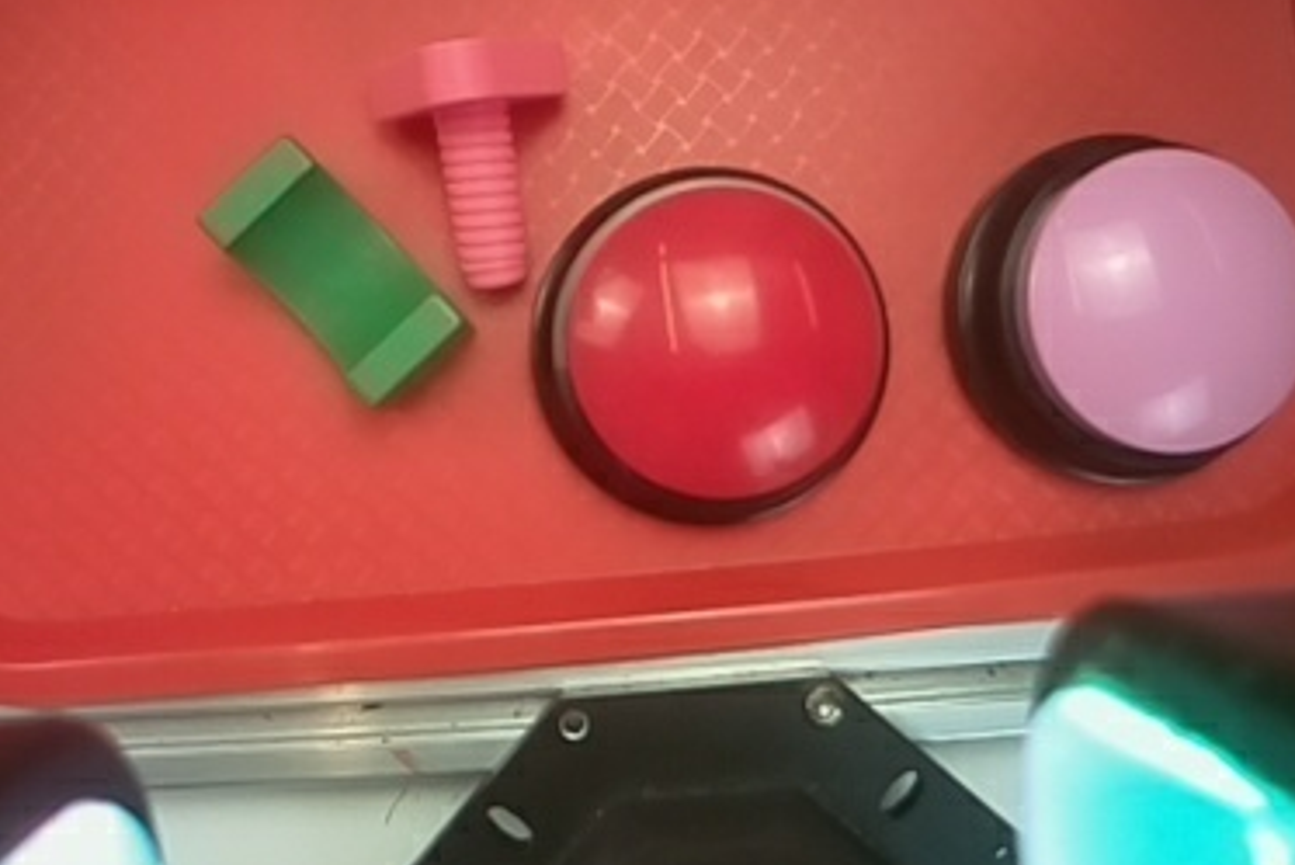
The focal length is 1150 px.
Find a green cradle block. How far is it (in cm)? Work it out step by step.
Position in the image: (341, 265)
Edges: (246, 175), (426, 373)
Apparent span = √((426 − 246)² + (373 − 175)²) = 268 px
Real span ≈ 6.4 cm
Depth = focal length × real span ÷ apparent span = 1150 × 6.4 ÷ 268 = 27.5 cm
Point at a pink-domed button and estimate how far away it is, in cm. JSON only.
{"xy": [1147, 310], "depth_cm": 25.9}
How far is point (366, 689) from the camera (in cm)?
29.6
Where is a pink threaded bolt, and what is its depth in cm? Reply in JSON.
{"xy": [480, 151], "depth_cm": 27.8}
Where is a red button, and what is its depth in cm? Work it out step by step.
Position in the image: (716, 345)
Edges: (713, 171), (713, 522)
Apparent span = 522 − 171 = 351 px
Real span ≈ 8.3 cm
Depth = focal length × real span ÷ apparent span = 1150 × 8.3 ÷ 351 = 27.2 cm
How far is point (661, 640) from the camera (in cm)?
28.1
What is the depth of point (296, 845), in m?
0.295
